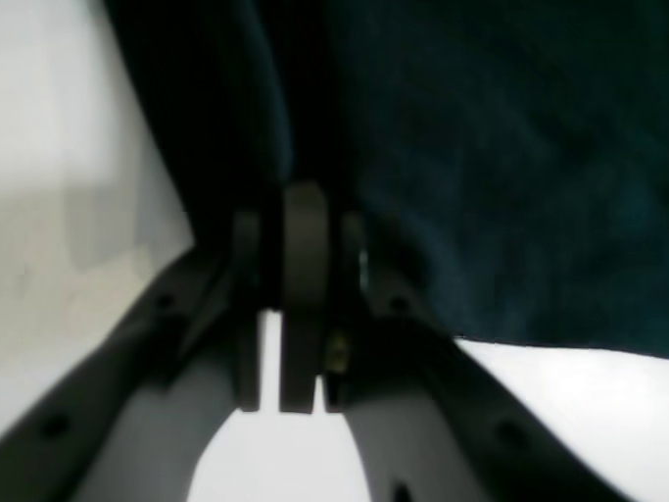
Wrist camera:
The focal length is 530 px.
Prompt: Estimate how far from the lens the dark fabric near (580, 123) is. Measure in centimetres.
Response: Its depth is about 14.6 cm.

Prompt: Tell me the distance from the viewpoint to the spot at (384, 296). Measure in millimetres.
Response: I'd say 90 mm.

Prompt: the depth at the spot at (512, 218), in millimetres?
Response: It's 137 mm away.

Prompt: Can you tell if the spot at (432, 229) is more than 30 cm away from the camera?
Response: No.

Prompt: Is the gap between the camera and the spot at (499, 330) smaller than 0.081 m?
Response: No.

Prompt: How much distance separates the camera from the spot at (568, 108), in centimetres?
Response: The spot at (568, 108) sits about 14.5 cm away.

